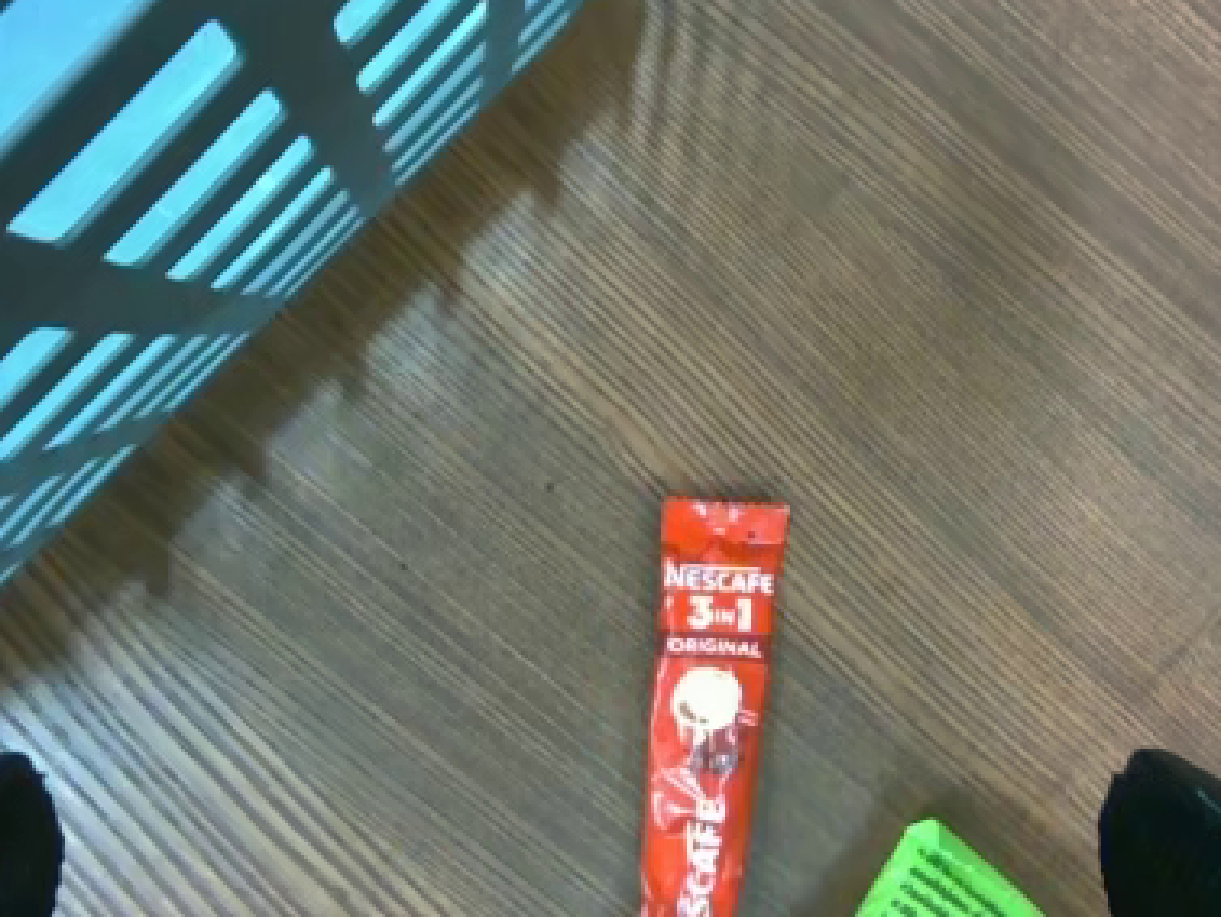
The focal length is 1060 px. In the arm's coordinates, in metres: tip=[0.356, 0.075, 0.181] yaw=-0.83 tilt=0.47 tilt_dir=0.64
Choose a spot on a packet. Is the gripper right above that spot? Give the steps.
Packet: at (723, 536)
Where the gripper would land: (548, 567)
Gap right in the image ≈ 0.048 m
Gap up in the image ≈ 0.009 m
Image right, in the arm's axes = (cos(yaw), sin(yaw)) = (cos(-0.83), sin(-0.83)) = (0.675, -0.738)
Image up, in the arm's axes = (-sin(yaw), cos(yaw)) = (0.738, 0.675)
Move = gap right × image right + gap up × image up = 0.048 × (0.675, -0.738) + 0.009 × (0.738, 0.675) = (0.039, -0.029) m
New position = tip + move = (0.356, 0.075) + (0.039, -0.029) = (0.395, 0.046) m
Length of the move = √(0.039² + (-0.029)²) = 0.049 m
Lined up (within 0.02 m)? 0.049 ≥ 0.02, so no
